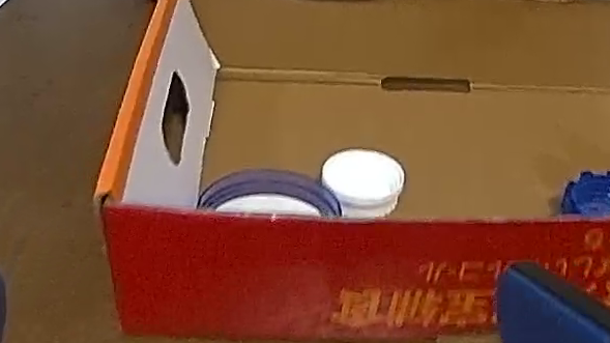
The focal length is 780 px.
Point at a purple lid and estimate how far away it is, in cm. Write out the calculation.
Position in the image: (301, 190)
Endpoints: (206, 187), (333, 195)
Size in pixels = √((333 − 206)² + (195 − 187)²) = 127 px
True size ≈ 6.1 cm
Depth = focal length × true size / size in pixels = 780 × 6.1 / 127 = 37.5 cm
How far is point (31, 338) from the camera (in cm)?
30.1
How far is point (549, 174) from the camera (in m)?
0.41
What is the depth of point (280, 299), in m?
0.29
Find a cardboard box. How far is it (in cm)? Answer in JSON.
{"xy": [497, 95], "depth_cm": 48.9}
